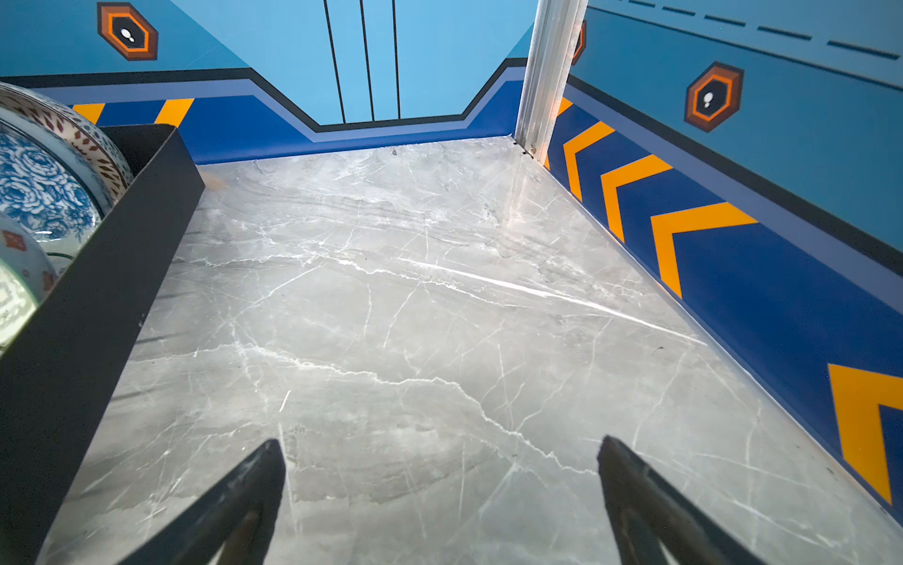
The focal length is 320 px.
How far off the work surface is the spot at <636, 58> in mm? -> roughly 108mm
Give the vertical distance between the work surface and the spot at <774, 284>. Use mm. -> roughly 18mm
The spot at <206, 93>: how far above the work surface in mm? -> roughly 56mm
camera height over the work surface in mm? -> roughly 181mm
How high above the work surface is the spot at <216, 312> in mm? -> roughly 0mm
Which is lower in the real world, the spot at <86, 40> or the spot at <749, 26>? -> the spot at <86, 40>
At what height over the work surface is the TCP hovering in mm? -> roughly 79mm
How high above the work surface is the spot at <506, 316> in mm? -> roughly 0mm
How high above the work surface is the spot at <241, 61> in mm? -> roughly 83mm
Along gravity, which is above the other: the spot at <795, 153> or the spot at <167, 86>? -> the spot at <795, 153>
